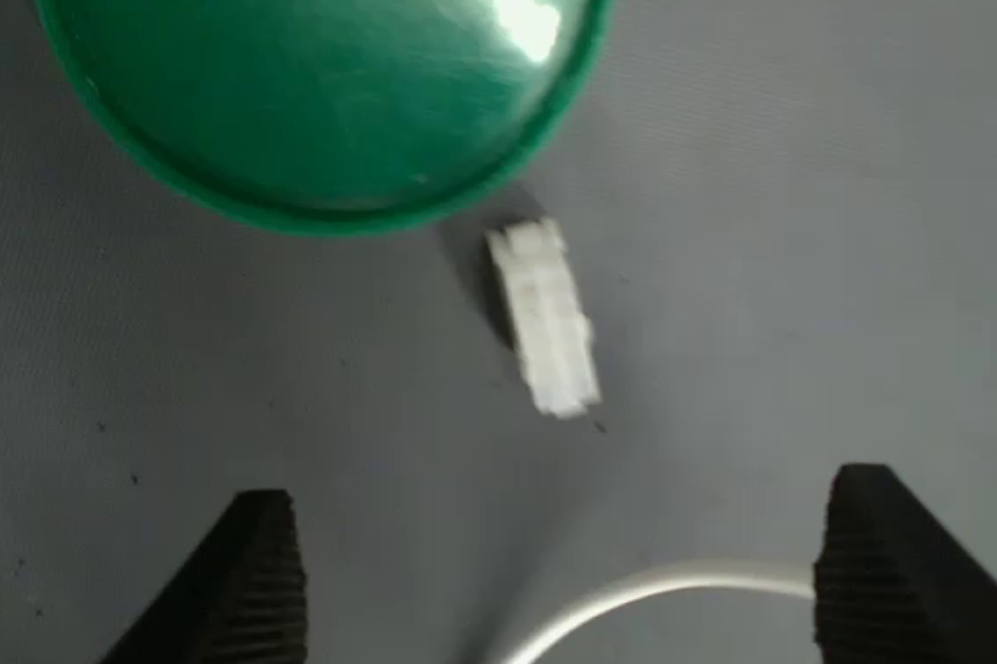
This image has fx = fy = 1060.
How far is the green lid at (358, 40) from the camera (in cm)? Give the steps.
Physical size ≈ 8.5 cm
Edge pixels: (49, 40), (600, 40)
Size in the image = 600 - 49 = 551 px
Depth = focal length * physical size / size in the image = 1060 * 8.5 / 551 = 16.4 cm
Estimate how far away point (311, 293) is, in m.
0.184
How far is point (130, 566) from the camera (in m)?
0.197
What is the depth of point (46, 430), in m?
0.187
